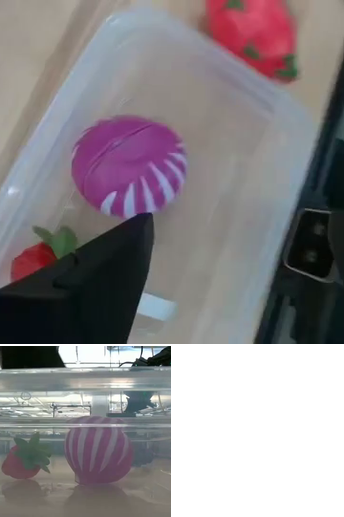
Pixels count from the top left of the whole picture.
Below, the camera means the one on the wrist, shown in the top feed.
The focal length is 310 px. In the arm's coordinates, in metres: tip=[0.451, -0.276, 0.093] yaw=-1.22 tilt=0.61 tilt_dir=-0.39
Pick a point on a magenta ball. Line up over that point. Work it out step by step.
Magenta ball: pixel (129, 179)
Where the gripper would land: (169, 216)
Offset right in the picture: about -0.032 m
Offset up in the picture: about 0.019 m
Picture right, in the arm's axes = (cos(yaw), sin(yaw)) = (cos(-1.22), sin(-1.22)) = (0.344, -0.939)
Picture up, in the arm's axes = (-sin(yaw), cos(yaw)) = (0.939, 0.344)
Move = offset right * picture right + offset up * picture up = -0.032 * (0.344, -0.939) + 0.019 * (0.939, 0.344) = (0.007, 0.037) m
Goal = tip + move = (0.451, -0.276) + (0.007, 0.037) = (0.458, -0.239) m
Distance to move = sqrt(0.007^2 + 0.037^2) = 0.038 m
Lined up before moving (within 0.02 m)? 0.038 >= 0.02, so no
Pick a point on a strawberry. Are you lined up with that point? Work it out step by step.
Strawberry: pixel (37, 257)
Where the gripper would land: (169, 216)
Offset right in the picture: about -0.070 m
Offset up in the picture: about -0.018 m
Picture right, in the arm's axes = (cos(yaw), sin(yaw)) = (cos(-1.22), sin(-1.22)) = (0.344, -0.939)
Picture up, in the arm's axes = (-sin(yaw), cos(yaw)) = (0.939, 0.344)
Move = offset right * picture right + offset up * picture up = -0.070 * (0.344, -0.939) + (-0.018) * (0.939, 0.344) = (-0.041, 0.060) m
Goal = tip + move = (0.451, -0.276) + (-0.041, 0.060) = (0.410, -0.216) m
Distance to move = sqrt((-0.041)^2 + 0.060^2) = 0.073 m
Lined up (within 0.02 m)? 0.073 >= 0.02, so no
